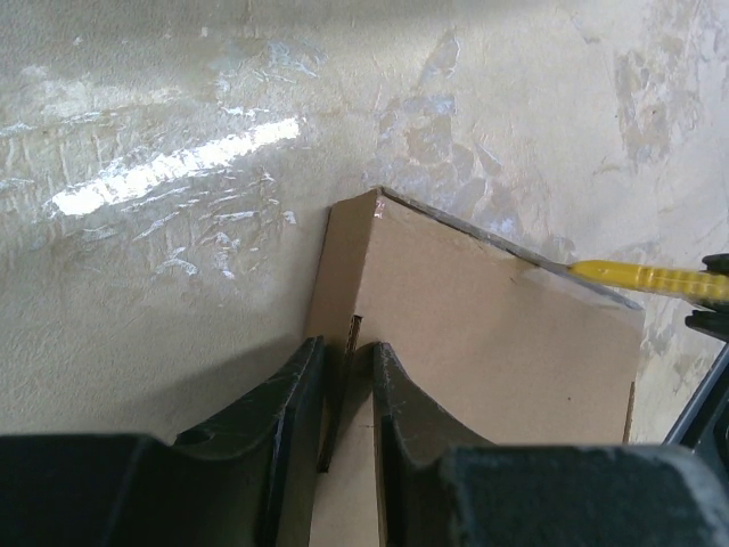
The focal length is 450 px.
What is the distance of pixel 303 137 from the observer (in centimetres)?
16.4

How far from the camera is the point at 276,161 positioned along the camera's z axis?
0.519 feet

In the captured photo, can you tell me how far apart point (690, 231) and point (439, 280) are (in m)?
0.325

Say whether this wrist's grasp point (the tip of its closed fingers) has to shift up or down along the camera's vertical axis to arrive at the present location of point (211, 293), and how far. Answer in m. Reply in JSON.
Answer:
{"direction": "up", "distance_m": 0.019}

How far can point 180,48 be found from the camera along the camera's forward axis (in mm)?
138

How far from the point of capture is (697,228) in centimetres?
37.8

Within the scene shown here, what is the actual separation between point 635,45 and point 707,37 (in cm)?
12.9

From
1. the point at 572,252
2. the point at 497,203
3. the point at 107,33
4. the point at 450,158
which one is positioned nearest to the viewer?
the point at 107,33

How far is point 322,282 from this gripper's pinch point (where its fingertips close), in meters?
0.029

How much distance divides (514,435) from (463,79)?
0.540 feet

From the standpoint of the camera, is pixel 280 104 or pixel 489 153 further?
pixel 489 153

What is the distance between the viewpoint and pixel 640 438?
1.103ft

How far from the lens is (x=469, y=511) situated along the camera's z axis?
0.033 metres

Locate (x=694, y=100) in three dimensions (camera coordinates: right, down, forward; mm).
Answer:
(266, -145, 361)

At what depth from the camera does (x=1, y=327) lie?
0.117 m

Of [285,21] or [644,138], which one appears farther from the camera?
[644,138]

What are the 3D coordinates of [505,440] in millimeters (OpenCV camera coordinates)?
(57, 70, 189)

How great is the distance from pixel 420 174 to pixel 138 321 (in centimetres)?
12.7

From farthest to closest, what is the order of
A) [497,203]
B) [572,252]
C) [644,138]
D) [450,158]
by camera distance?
[644,138] > [572,252] > [497,203] > [450,158]

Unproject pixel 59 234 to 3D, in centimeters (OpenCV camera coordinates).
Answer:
(-8.7, -1.2, 12.3)

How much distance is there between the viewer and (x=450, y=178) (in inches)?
8.17

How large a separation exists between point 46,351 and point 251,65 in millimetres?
110

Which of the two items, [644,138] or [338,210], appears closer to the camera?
[338,210]

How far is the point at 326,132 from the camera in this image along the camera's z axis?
16.9 centimetres

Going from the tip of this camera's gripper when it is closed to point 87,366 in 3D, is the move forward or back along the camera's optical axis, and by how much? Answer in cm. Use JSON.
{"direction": "back", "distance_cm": 2.0}

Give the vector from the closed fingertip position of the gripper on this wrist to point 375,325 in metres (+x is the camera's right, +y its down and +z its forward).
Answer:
(0.009, -0.009, -0.002)

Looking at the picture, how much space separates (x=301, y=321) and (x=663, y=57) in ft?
1.119
